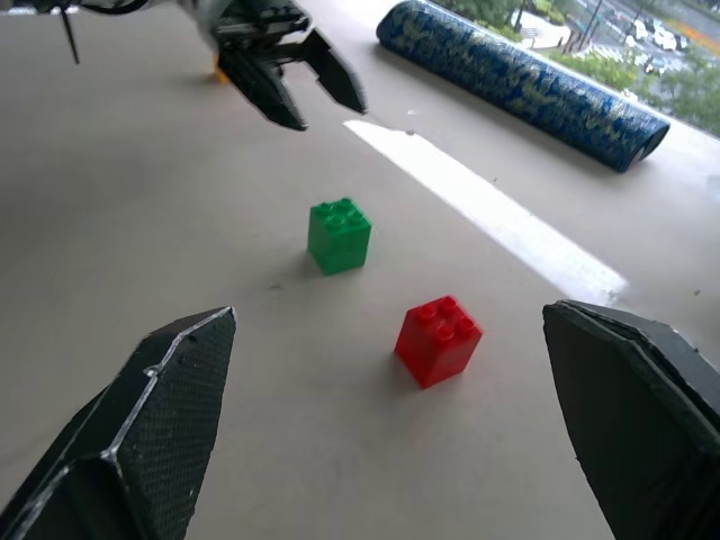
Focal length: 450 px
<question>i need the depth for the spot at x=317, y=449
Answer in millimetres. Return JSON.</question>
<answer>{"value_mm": 214}</answer>
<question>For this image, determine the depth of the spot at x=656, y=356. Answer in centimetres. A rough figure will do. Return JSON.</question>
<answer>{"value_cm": 7}</answer>
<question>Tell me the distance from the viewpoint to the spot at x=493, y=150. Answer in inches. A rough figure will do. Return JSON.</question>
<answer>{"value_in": 19}</answer>
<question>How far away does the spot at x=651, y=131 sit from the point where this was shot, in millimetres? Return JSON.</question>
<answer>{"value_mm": 488}</answer>
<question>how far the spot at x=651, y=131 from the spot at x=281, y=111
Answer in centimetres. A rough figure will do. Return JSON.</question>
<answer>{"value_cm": 43}</answer>
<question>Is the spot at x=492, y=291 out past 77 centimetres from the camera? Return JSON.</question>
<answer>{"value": false}</answer>
